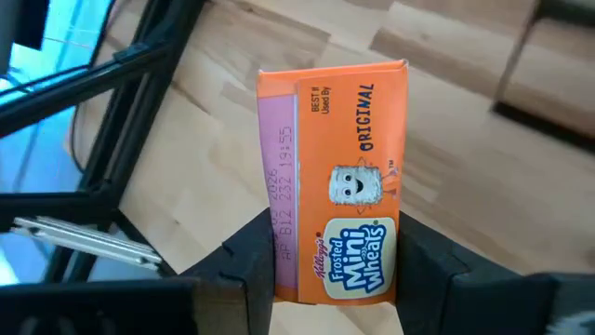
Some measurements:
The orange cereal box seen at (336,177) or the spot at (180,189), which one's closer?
The orange cereal box seen at (336,177) sits closer.
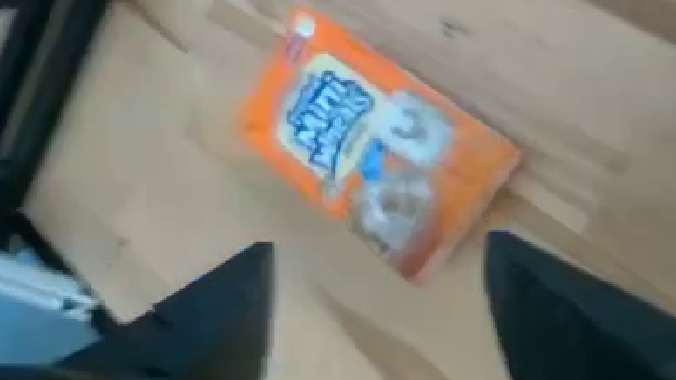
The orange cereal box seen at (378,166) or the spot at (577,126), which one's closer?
The spot at (577,126) sits closer.
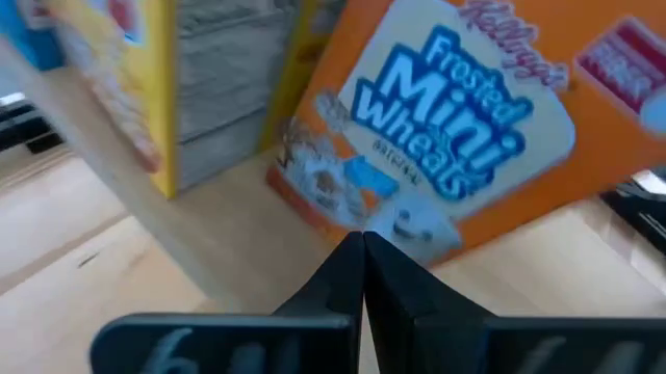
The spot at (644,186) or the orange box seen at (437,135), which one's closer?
The orange box seen at (437,135) sits closer.
